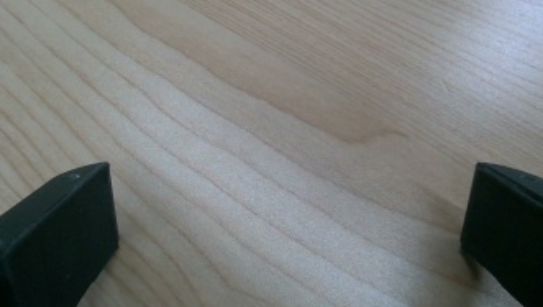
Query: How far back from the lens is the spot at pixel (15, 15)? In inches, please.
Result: 5.3 in
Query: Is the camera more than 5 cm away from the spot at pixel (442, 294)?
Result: yes
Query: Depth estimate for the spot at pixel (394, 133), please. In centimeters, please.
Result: 11.6 cm
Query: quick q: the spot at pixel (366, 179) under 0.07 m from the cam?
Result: no
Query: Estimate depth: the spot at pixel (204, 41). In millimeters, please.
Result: 131 mm
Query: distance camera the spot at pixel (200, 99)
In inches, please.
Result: 4.7 in
